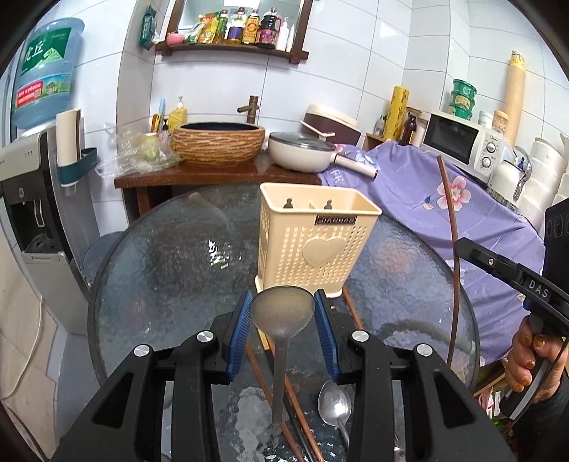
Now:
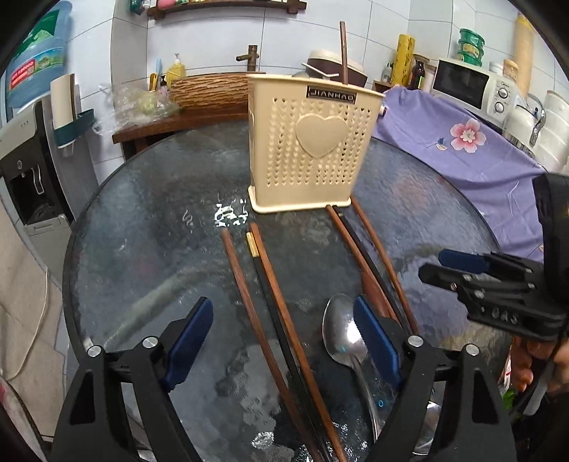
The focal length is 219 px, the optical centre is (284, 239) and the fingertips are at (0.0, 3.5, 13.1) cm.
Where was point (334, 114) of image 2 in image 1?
[336, 235]
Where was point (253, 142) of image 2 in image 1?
[265, 252]
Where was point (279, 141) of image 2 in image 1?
[288, 258]
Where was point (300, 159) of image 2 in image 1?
[303, 268]
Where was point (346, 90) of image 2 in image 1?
[348, 215]
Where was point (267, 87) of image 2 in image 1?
[283, 219]
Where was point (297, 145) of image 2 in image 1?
[302, 260]
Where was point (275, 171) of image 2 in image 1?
[282, 278]
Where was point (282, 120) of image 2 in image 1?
[292, 243]
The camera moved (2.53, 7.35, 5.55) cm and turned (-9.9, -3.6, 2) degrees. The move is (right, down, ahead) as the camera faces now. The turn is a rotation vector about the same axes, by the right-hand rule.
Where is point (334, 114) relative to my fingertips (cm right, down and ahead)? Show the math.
Match in image 1: (336, 235)
Lens distortion: too large to triangulate
Estimated depth ≈ 18.8 cm
Right of the camera ≈ 5.0 cm
Down from the camera ≈ -12.4 cm
From the fingertips = (right, down, depth) − fingertips = (5.0, -12.4, 18.8) − (0.0, 3.5, 13.1) = (5.0, -15.9, 5.7) cm
Between the fingers? no
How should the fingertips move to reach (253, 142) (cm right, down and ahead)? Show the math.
Match in image 1: (265, 252)
Lens distortion: too large to triangulate
Estimated depth ≈ 20.2 cm
Right of the camera ≈ -3.1 cm
Down from the camera ≈ -9.7 cm
From the fingertips = (right, down, depth) − fingertips = (-3.1, -9.7, 20.2) − (0.0, 3.5, 13.1) = (-3.1, -13.2, 7.1) cm
Between the fingers? no
